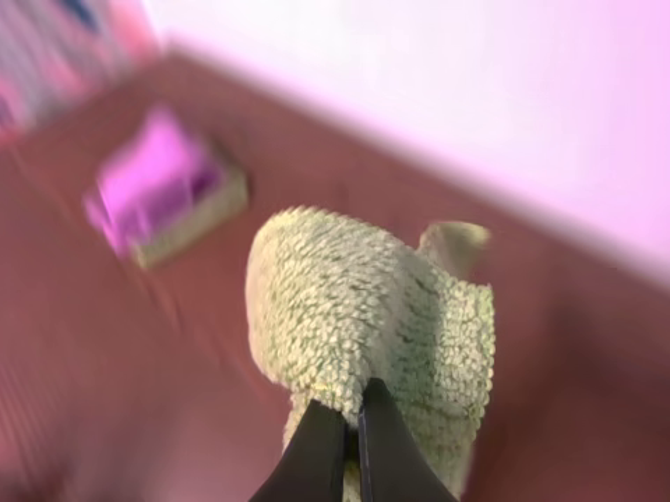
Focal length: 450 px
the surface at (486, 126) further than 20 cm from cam Yes.
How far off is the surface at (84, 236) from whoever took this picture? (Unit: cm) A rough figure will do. ~60 cm.
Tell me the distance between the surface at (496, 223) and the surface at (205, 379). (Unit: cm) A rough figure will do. ~36 cm.
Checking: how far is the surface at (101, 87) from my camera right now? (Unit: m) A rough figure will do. ~0.83 m.
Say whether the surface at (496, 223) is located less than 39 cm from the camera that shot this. No.
